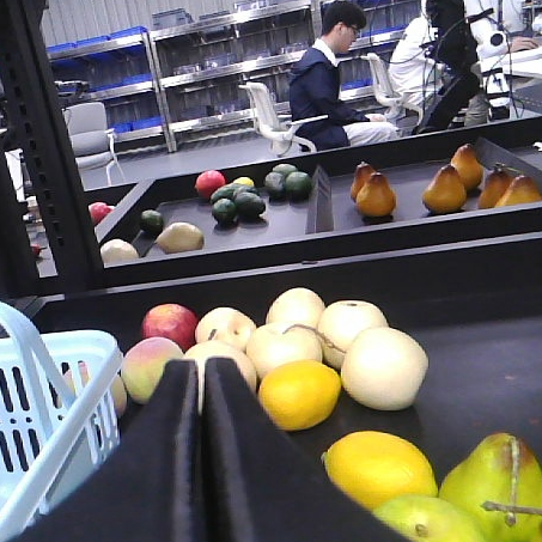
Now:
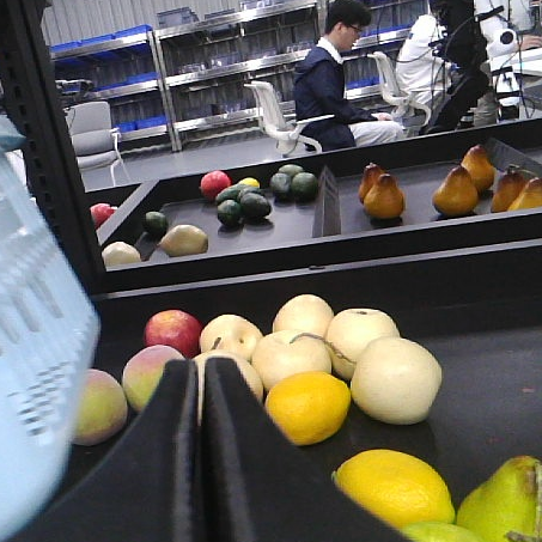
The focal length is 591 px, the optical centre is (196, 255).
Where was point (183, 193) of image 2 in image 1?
[179, 192]
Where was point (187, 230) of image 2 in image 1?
[183, 227]
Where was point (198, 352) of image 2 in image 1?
[193, 343]
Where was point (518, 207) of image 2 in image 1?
[504, 204]
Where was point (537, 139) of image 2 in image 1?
[525, 139]
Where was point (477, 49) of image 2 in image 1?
[468, 51]
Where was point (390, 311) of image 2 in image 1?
[379, 303]
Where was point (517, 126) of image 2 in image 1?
[506, 126]
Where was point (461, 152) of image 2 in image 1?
[450, 151]
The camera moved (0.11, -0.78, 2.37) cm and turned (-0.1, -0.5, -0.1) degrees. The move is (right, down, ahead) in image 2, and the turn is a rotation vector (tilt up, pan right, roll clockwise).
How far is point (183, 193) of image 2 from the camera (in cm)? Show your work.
Same point in image 1: (179, 192)
Lens distortion: small
Without the rotation = (179, 192) rotated by (0.1, 0.5, 0.1) degrees = (184, 191)
Parallax in y = 191 - 193 = -2 px, too small to triangulate
Depth ~ 162.5 cm
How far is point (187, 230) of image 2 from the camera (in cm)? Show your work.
Same point in image 1: (183, 227)
Lens distortion: small
Without the rotation = (183, 227) rotated by (0.1, 0.5, 0.1) degrees = (188, 226)
Parallax in y = 226 - 230 = -4 px, too small to triangulate
Depth ~ 110.1 cm
